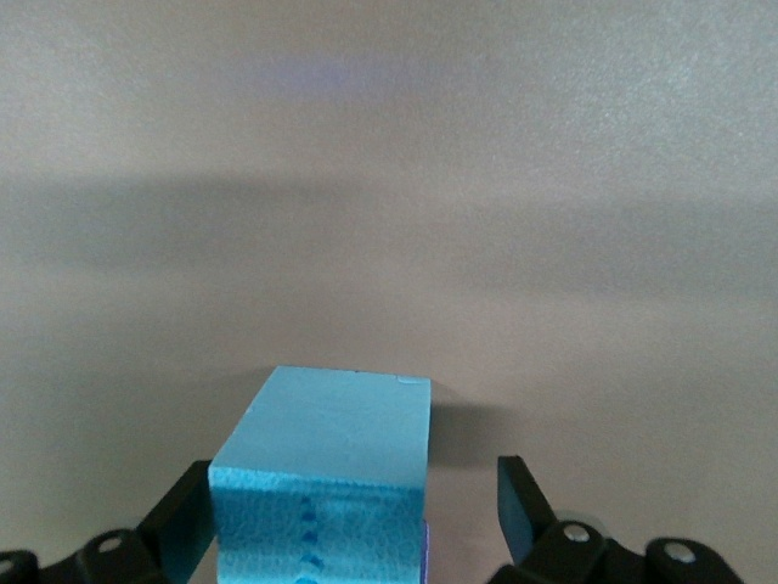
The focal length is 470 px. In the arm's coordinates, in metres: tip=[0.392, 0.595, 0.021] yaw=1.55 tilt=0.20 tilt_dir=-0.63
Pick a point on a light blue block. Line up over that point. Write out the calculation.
Light blue block: pixel (327, 477)
Where the gripper would land: (360, 465)
Offset right in the image: about -0.001 m
Offset up in the image: about 0.023 m, after correcting for the viewing angle (in raw pixels, the point is below the landing spot)
Image right, in the arm's axes = (cos(yaw), sin(yaw)) = (cos(1.55), sin(1.55)) = (0.021, 1.000)
Image up, in the arm's axes = (-sin(yaw), cos(yaw)) = (-1.000, 0.021)
Move = offset right * image right + offset up * image up = -0.001 * (0.021, 1.000) + 0.023 * (-1.000, 0.021) = (-0.023, -0.001) m
Target = tip + move = (0.392, 0.595) + (-0.023, -0.001) = (0.369, 0.594) m
Length of the move = sqrt((-0.023)^2 + (-0.001)^2) = 0.023 m
Lined up already (within 0.02 m)? 0.023 >= 0.02, so no
